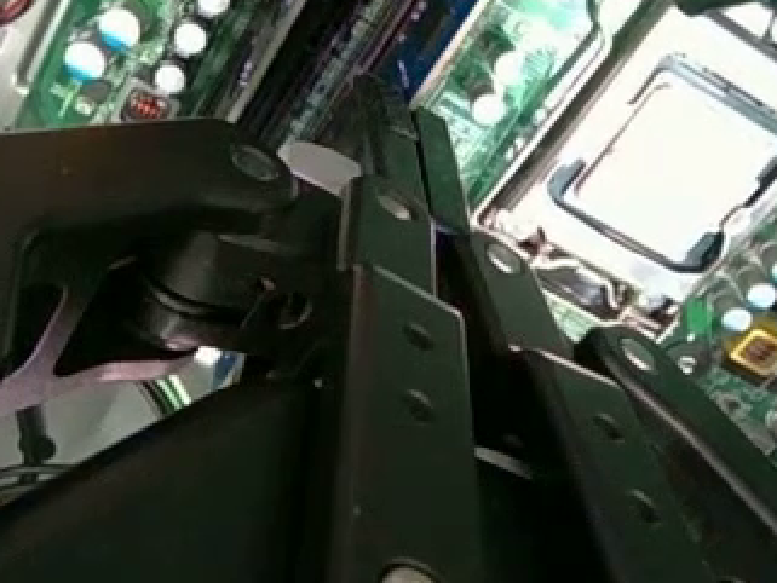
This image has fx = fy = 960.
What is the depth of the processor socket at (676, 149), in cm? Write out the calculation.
Actual size: about 6.1 cm
Edges: (602, 272), (764, 5)
Size in the image = sqrt((764 - 602)^2 + (272 - 5)^2) = 312 px
Distance from the camera = focal length * actual size / size in the image = 960 * 6.1 / 312 = 18.8 cm
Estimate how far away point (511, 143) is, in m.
0.19
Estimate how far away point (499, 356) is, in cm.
11.1
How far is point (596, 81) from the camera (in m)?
0.18
